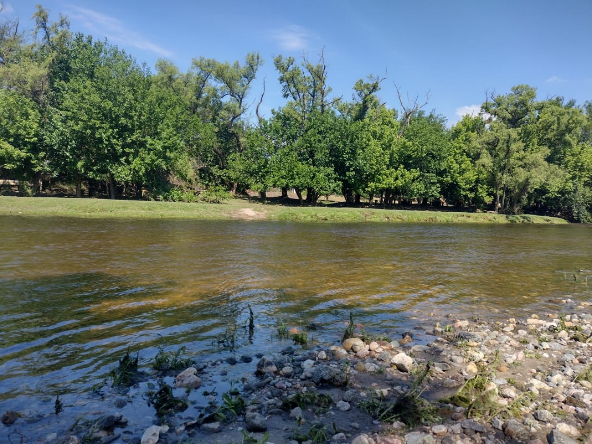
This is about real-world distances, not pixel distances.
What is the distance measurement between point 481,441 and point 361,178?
48164 mm

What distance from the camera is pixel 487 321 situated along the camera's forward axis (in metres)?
8.99

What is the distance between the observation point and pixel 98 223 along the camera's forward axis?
27203 mm

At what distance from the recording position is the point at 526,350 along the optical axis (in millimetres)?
6820

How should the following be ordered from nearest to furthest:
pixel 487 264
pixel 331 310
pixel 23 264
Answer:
pixel 331 310
pixel 23 264
pixel 487 264

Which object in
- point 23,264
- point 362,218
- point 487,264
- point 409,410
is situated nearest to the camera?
point 409,410

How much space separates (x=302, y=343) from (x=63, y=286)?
25.9 feet

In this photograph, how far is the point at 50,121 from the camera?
139 ft

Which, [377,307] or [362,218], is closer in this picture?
[377,307]

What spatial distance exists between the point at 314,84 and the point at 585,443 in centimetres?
5931

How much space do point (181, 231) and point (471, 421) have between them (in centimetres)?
2297

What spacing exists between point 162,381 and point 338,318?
15.4ft

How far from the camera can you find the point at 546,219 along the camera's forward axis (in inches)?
2003

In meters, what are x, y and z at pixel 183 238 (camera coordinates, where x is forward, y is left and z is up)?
(21.73, 6.82, -1.00)

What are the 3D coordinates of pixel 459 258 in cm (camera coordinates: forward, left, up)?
(1881, -857, -192)

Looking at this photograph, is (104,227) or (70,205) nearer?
(104,227)

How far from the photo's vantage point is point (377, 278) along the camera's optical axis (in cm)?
1358

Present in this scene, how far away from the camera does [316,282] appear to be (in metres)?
12.6

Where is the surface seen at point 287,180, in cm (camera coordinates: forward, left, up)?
(4775, 112, 557)

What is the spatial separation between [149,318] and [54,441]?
4.48 m

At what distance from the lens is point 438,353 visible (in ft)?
22.2

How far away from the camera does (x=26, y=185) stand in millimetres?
42625

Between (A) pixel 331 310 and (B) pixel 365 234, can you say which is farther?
(B) pixel 365 234
